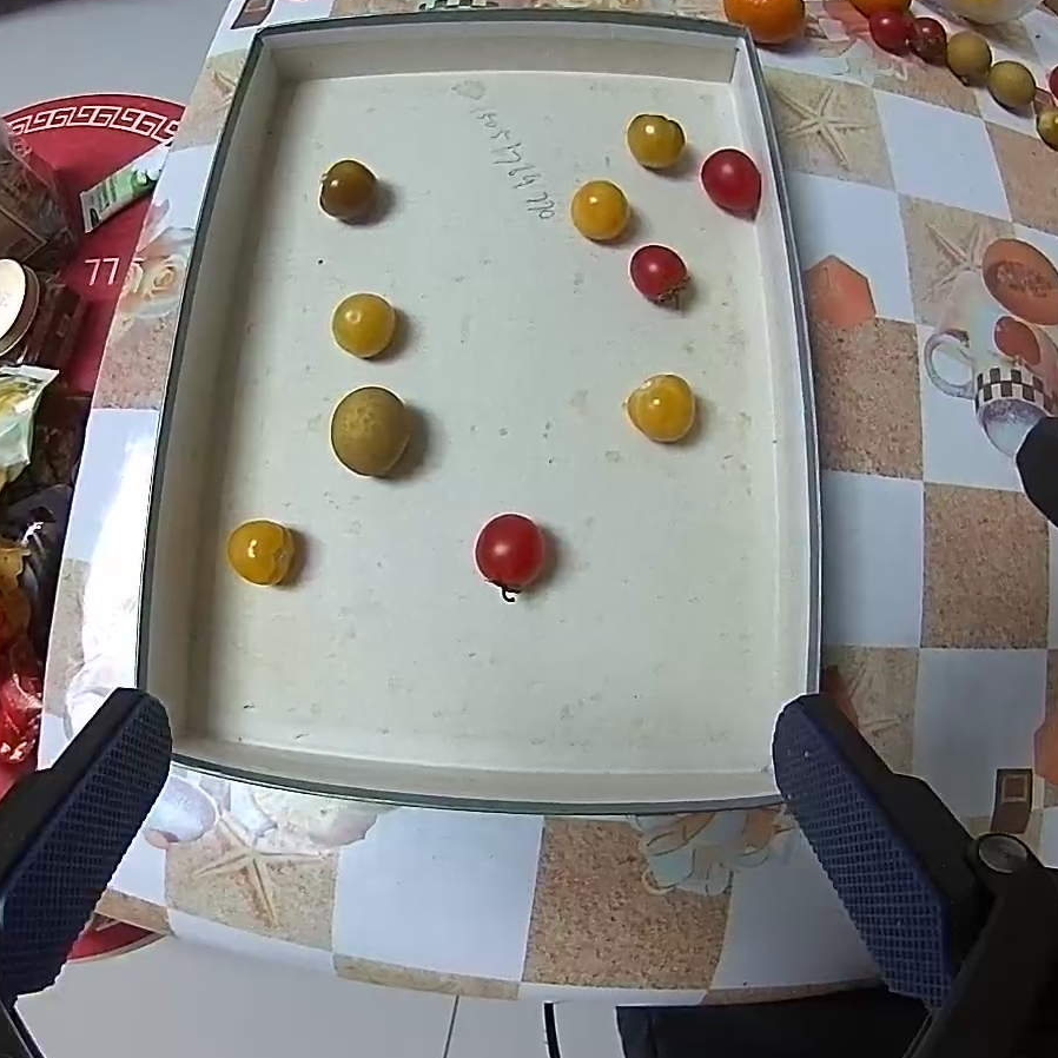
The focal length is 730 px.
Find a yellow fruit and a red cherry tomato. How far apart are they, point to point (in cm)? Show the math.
Yellow fruit: at (660, 407), depth ≈ 22.5 cm
Red cherry tomato: at (509, 550), depth ≈ 22.0 cm
Difference in the image plane ≈ 6.6 cm
Depth difference = 22.5 - 22.0 = 0.5 cm
Straight-line distance = sqrt(difference in the image plane^2 + depth difference^2) = sqrt(6.6^2 + 0.5^2) = 6.6 cm
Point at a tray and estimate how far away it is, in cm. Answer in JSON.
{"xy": [640, 678], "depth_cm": 22.7}
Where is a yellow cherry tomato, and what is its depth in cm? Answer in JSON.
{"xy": [260, 550], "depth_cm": 23.0}
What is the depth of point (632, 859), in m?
0.21
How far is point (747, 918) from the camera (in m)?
0.20
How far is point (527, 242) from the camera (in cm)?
26.0
